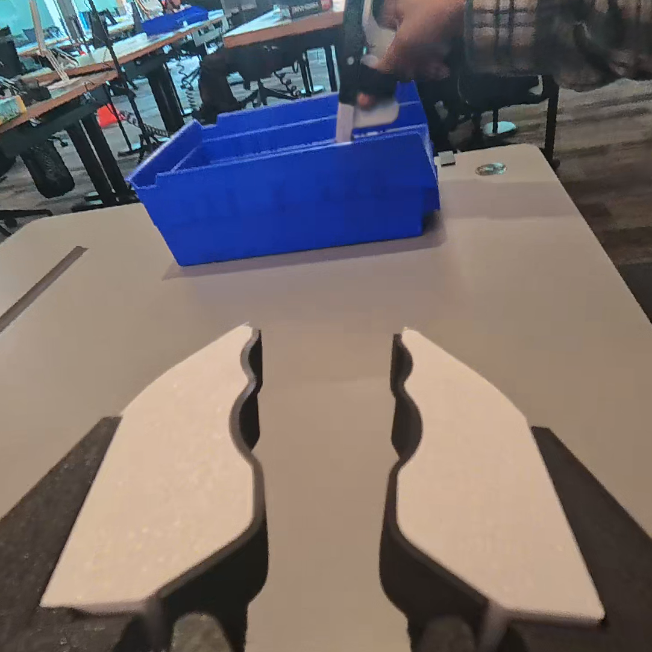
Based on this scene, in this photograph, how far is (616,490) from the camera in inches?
9.17

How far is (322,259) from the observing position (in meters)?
0.495

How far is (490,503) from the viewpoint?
7.4 cm

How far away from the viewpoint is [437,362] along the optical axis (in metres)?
0.110

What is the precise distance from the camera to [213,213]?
0.495 meters

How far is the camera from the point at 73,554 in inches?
2.55

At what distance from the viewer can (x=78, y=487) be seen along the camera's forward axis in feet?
0.248
